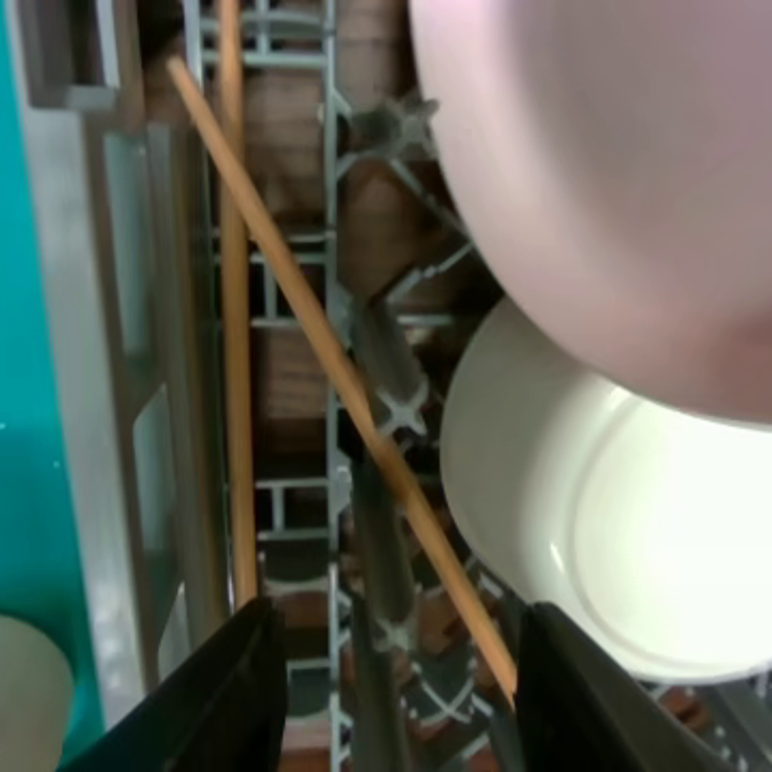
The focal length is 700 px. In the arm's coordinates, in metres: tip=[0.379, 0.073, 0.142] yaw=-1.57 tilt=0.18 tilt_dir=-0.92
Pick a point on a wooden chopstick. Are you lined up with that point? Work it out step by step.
Wooden chopstick: pixel (303, 301)
Going straight down, the gripper lands at: (347, 398)
Error right in the picture: about -0.011 m
Error up in the picture: about 0.027 m
Picture right, in the arm's axes = (cos(yaw), sin(yaw)) = (cos(-1.57), sin(-1.57)) = (0.001, -1.000)
Picture up, in the arm's axes = (-sin(yaw), cos(yaw)) = (1.000, 0.001)
Move = error right * picture right + error up * picture up = -0.011 * (0.001, -1.000) + 0.027 * (1.000, 0.001) = (0.027, 0.011) m
Target = tip + move = (0.379, 0.073) + (0.027, 0.011) = (0.406, 0.084) m
Length of the move = sqrt(0.027^2 + 0.011^2) = 0.029 m
Lined up (within 0.02 m)? 0.029 >= 0.02, so no
